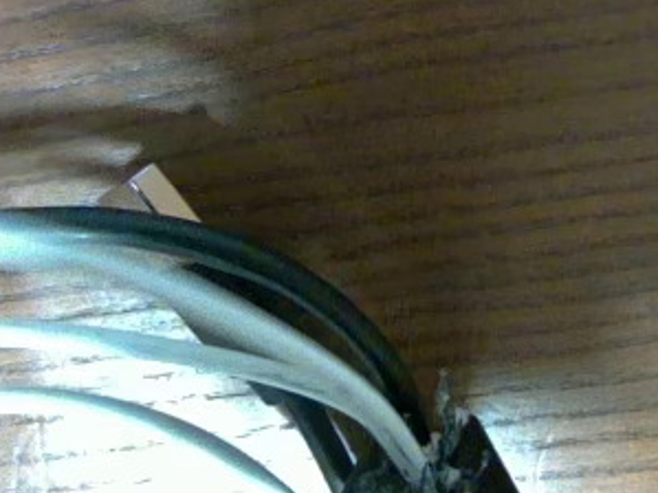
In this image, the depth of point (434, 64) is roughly 91 millimeters.
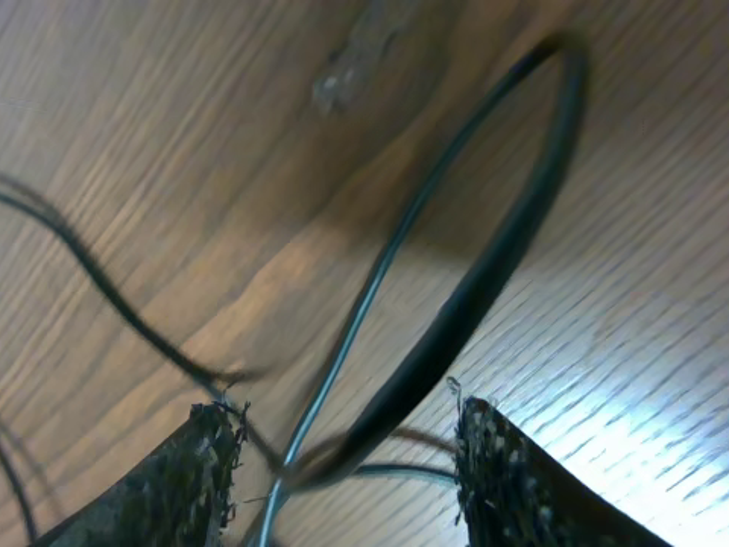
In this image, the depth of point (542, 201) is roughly 164 millimeters.
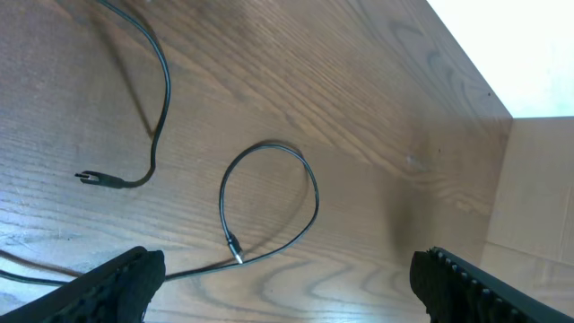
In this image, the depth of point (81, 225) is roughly 267 millimeters.
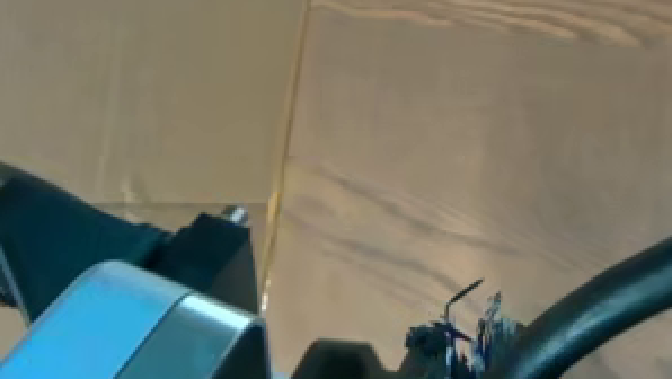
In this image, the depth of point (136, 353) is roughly 98 millimeters.
